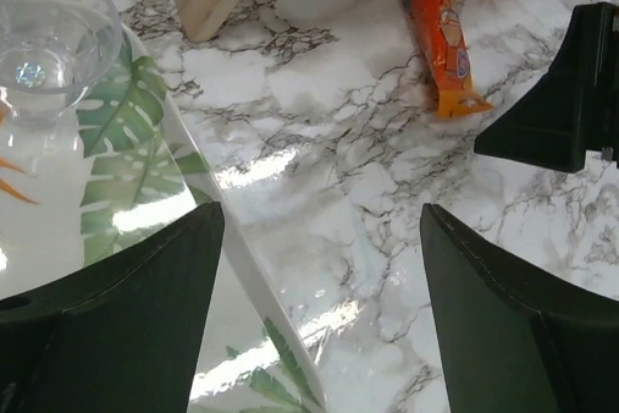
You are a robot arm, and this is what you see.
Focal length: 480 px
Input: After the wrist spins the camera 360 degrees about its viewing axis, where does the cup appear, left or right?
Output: left
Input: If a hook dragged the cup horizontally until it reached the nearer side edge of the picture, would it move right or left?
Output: left
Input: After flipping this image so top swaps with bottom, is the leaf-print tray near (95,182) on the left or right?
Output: left
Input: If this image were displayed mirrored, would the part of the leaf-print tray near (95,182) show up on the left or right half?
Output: right
